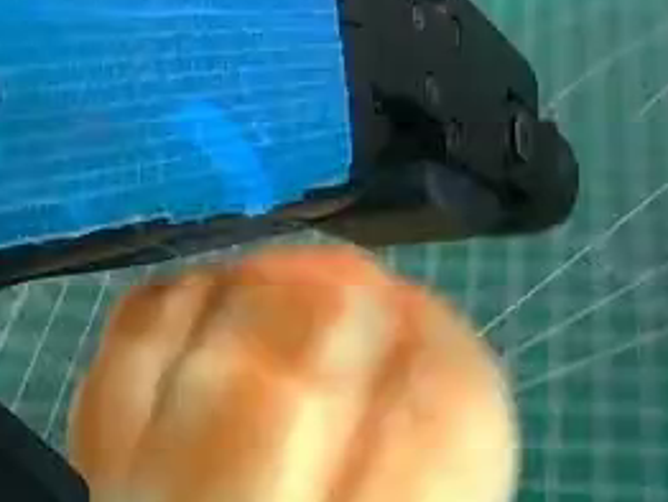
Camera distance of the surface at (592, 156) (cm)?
25.5 centimetres
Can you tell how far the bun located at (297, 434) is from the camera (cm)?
15.2 centimetres
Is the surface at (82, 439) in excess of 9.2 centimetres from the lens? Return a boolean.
True
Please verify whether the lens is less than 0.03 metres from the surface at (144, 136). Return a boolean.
False
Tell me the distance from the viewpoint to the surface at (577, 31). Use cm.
29.5 centimetres
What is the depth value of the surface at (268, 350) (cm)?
16.0 centimetres
